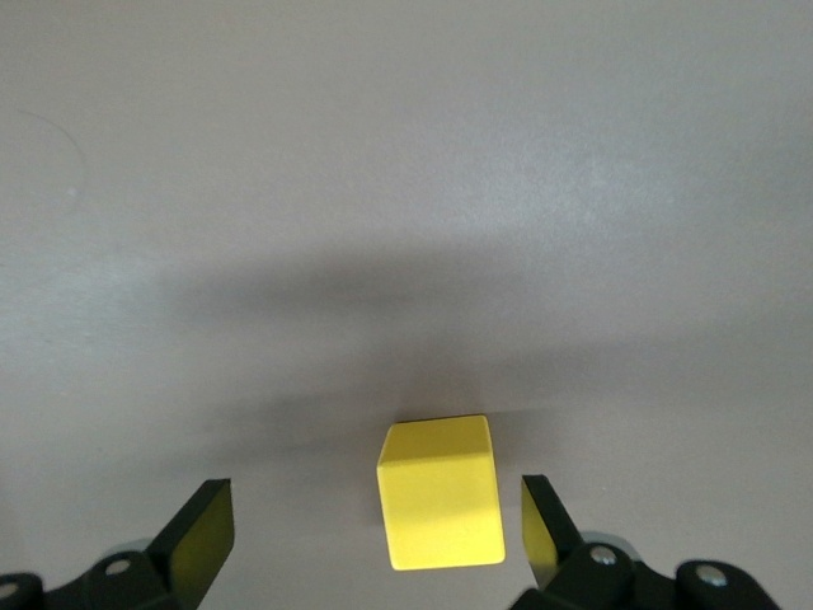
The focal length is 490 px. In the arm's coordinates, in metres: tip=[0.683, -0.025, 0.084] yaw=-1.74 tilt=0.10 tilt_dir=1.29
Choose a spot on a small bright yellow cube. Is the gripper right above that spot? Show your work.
Small bright yellow cube: pixel (436, 463)
Going straight down, the gripper lands at: (404, 406)
Gap right in the image ≈ 0.018 m
Gap up in the image ≈ -0.010 m
Image right, in the arm's axes = (cos(yaw), sin(yaw)) = (cos(-1.74), sin(-1.74)) = (-0.168, -0.986)
Image up, in the arm's axes = (-sin(yaw), cos(yaw)) = (0.986, -0.168)
Move = gap right × image right + gap up × image up = 0.018 × (-0.168, -0.986) + (-0.010) × (0.986, -0.168) = (-0.013, -0.016) m
Goal = tip + move = (0.683, -0.025) + (-0.013, -0.016) = (0.670, -0.041) m
Distance to move = √((-0.013)² + (-0.016)²) = 0.021 m
Lined up (within 0.02 m)? 0.021 ≥ 0.02, so no
